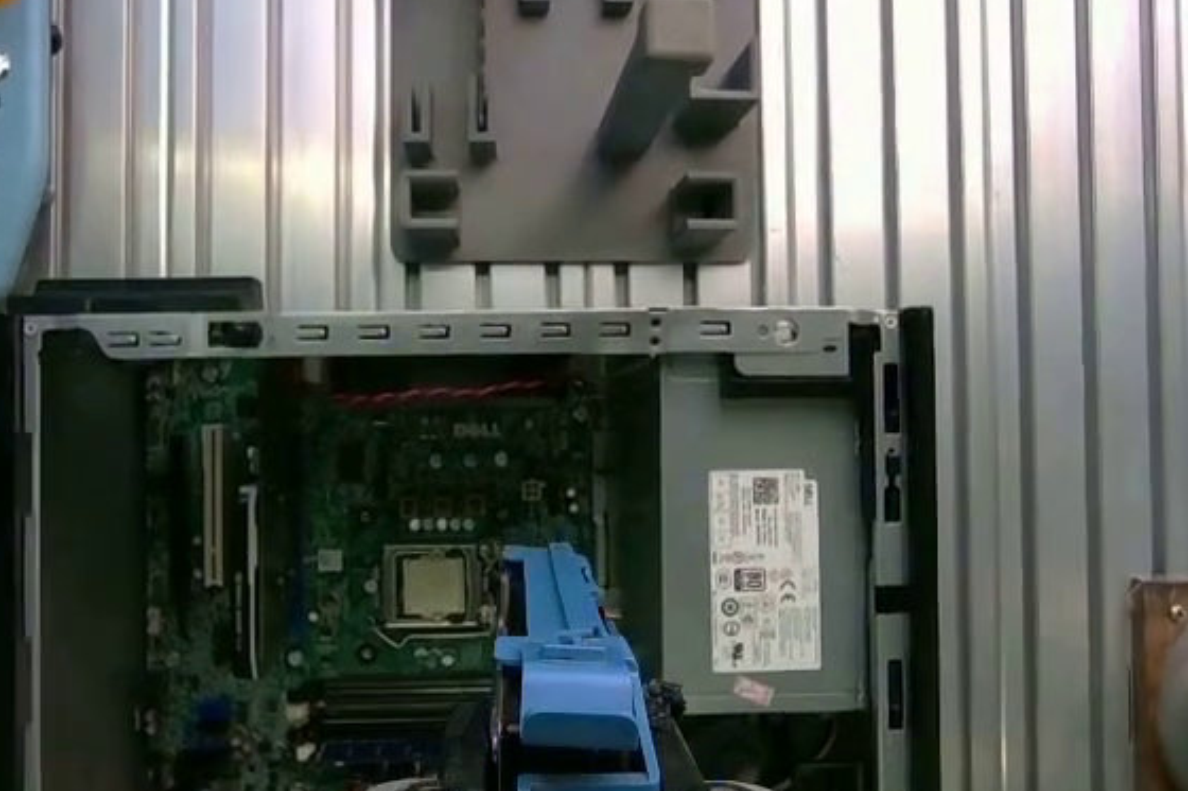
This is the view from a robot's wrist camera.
1. narrower than 3.1 centimetres, the white sticker at (764, 510)? Write 1 for yes and 0 for no.
0
2. Along its longest axis, how long is the white sticker at (764, 510)?
7.7 centimetres
3. Estimate depth: the white sticker at (764, 510).
32.3 centimetres
